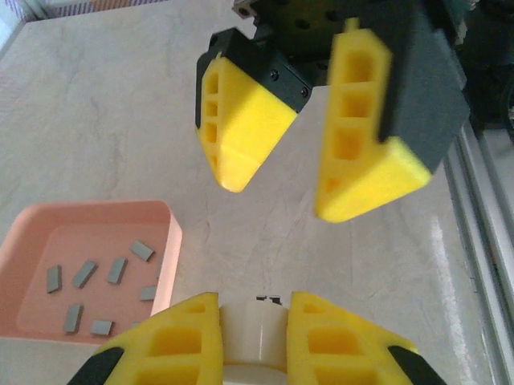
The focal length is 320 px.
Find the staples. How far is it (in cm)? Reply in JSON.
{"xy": [84, 273], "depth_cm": 32.3}
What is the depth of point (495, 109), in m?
0.322
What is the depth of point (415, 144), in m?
0.095
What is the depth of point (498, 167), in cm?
30.0
